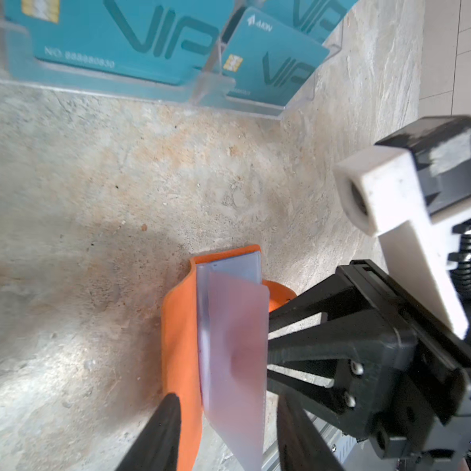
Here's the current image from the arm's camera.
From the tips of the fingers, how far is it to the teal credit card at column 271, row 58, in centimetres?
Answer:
Approximately 18.0 cm.
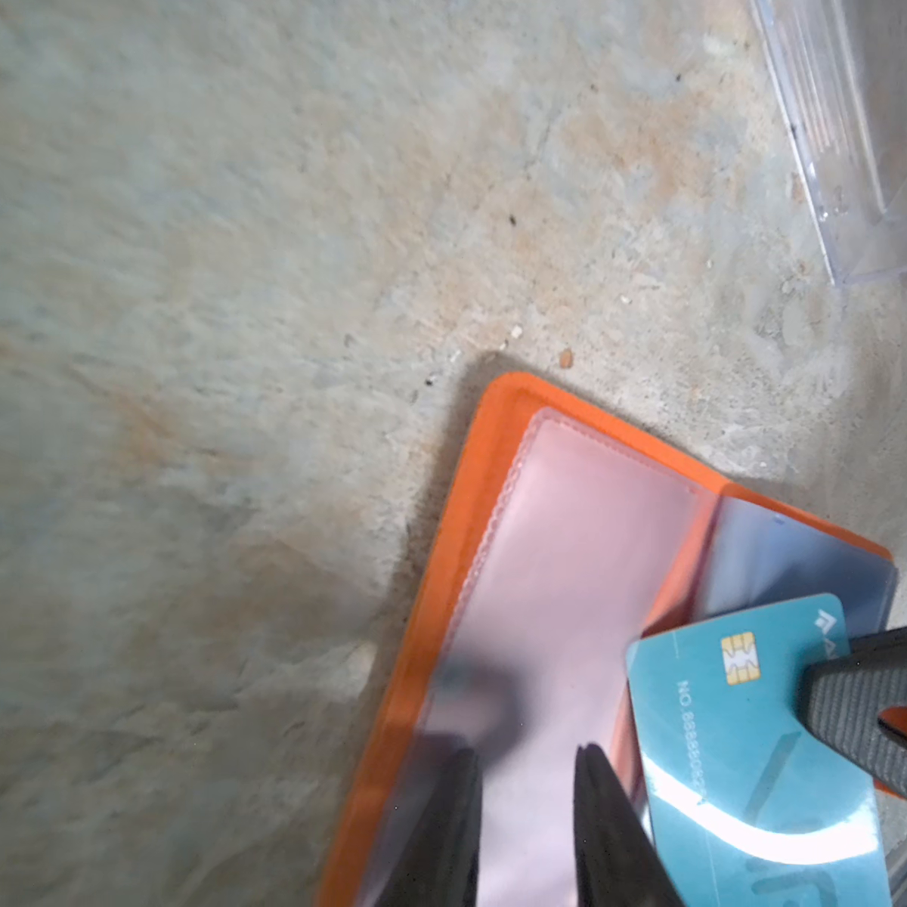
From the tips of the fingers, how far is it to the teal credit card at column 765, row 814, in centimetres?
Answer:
Approximately 7.0 cm.
